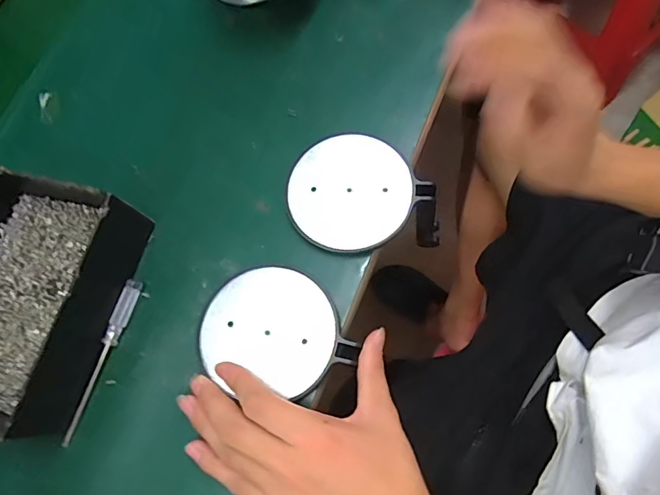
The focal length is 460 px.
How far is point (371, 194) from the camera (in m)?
0.348
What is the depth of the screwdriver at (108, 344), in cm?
32.6
